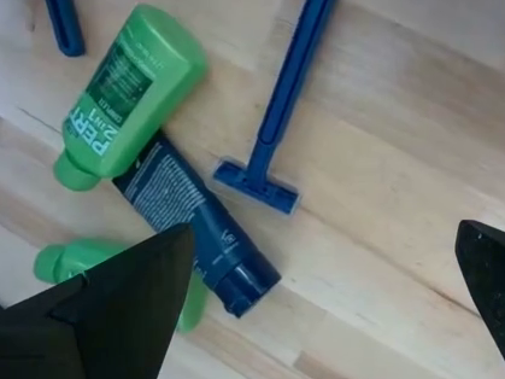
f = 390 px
[request] Should I advise someone starting from the green tube at pixel (128, 87) to search to the left in the image for the blue razor at pixel (289, 94)?
[reply] no
[request] In this photo, which way should my eyes move to go from the blue razor at pixel (289, 94) to the green tube at pixel (128, 87), right or left?
[reply] left
